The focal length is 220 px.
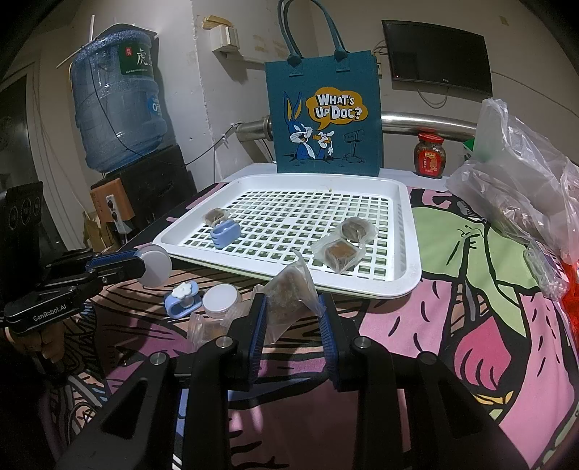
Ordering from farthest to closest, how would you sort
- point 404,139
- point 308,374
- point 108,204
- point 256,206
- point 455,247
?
point 404,139, point 108,204, point 256,206, point 455,247, point 308,374

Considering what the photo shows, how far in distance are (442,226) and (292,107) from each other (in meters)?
0.411

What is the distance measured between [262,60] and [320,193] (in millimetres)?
695

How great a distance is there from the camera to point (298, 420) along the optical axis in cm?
11.0

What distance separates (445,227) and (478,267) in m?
0.089

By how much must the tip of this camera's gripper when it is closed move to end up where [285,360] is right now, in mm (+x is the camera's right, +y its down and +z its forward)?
(-5, 53, 22)

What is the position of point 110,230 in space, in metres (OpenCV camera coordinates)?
(-0.538, -0.035, 0.499)

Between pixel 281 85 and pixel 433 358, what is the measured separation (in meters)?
0.556

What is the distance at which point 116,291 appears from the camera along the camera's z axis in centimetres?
23.6

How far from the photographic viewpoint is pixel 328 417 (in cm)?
11.0

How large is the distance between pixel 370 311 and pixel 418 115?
522mm

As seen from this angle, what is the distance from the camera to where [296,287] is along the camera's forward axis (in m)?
0.113

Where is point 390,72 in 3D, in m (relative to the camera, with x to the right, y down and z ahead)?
(0.672, -1.154, 1.062)

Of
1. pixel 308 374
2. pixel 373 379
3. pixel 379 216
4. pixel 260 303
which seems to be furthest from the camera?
pixel 379 216

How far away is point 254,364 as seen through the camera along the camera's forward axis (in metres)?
0.075

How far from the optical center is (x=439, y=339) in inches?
5.40

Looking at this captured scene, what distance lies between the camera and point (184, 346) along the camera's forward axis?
16.7 cm

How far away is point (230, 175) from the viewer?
0.592 metres

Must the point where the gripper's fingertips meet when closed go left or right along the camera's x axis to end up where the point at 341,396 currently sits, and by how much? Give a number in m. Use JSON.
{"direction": "right", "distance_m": 0.033}

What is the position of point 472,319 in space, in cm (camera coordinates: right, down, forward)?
(16.2, 6.9, 14.1)

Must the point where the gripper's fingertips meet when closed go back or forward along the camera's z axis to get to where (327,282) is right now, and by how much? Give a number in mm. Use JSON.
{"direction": "forward", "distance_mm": 37}

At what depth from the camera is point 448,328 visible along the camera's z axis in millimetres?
142

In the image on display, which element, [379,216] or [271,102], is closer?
[379,216]

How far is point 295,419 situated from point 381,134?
1.630ft

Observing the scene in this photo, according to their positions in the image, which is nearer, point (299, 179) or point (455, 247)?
point (455, 247)

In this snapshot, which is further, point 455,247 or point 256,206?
point 256,206

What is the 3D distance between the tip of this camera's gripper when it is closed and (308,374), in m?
0.061
